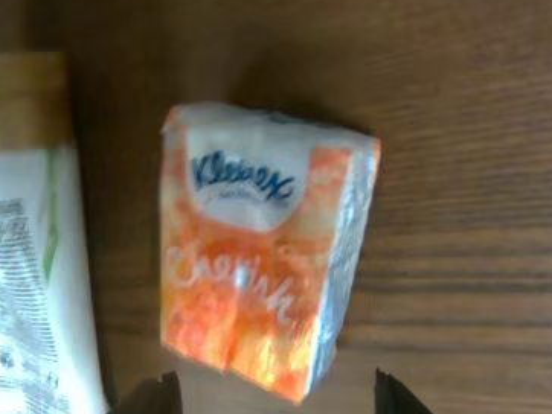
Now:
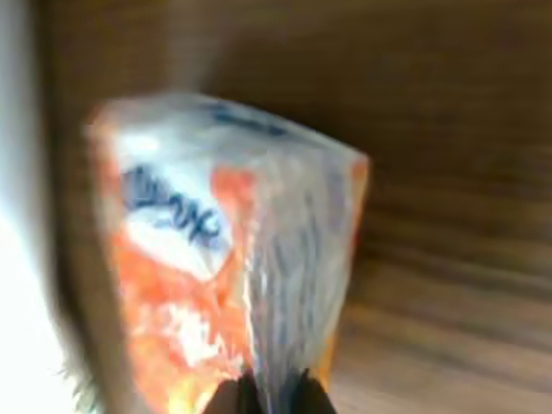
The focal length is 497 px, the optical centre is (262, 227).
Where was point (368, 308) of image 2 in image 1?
[350, 324]
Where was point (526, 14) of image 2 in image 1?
[405, 137]
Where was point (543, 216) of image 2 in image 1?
[440, 241]
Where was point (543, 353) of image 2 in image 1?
[461, 326]
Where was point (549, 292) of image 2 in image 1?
[454, 286]
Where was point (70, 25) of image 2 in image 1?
[113, 167]
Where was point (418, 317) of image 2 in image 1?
[383, 321]
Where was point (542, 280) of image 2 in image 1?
[448, 279]
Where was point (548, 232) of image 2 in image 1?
[444, 250]
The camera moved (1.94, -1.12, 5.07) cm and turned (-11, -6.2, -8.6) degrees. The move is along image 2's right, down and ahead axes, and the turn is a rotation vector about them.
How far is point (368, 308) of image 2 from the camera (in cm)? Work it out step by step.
Same point in image 1: (350, 324)
Lens distortion: small
Corrected for the turn = (350, 324) rotated by (11, 6.2, 8.6) degrees = (396, 245)
Shift in y = 245 - 308 = -63 px
Pixels from centre = 245 - 227 = 18 px
Depth = (focal length * move down - pixels from centre * move ahead) / shift = (497 * (-1.12) - 18 * 5.07) / (-63) = (-556.64 - 91.26) / (-63) = -647.9 / (-63) = 10.3 cm
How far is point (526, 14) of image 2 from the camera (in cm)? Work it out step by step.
Same point in image 1: (405, 137)
Lens distortion: small
Corrected for the turn = (405, 137) rotated by (11, 6.2, 8.6) degrees = (495, 57)
Shift in y = 57 - 14 = 43 px
Pixels from centre = 57 - 227 = -170 px
Depth = (focal length * move down - pixels from centre * move ahead) / shift = (497 * (-1.12) - (-170) * 5.07) / 43 = (-556.64 - (-861.9)) / 43 = 305.26 / 43 = 7.1 cm
